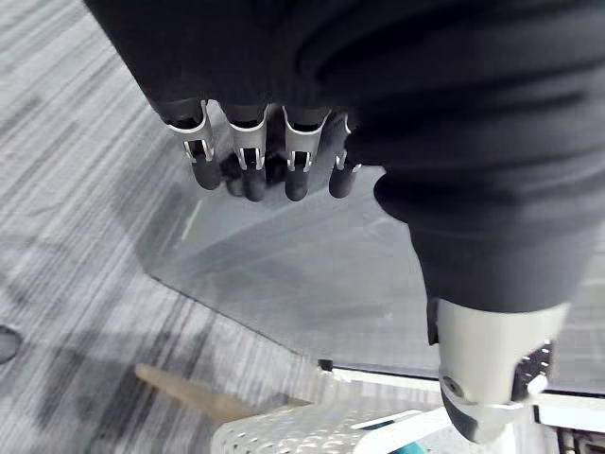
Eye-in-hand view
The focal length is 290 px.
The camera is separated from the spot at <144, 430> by 0.519 meters.
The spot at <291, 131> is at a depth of 0.130 meters.
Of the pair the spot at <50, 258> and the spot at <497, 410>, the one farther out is the spot at <50, 258>.
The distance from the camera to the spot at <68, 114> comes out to 0.563 meters.
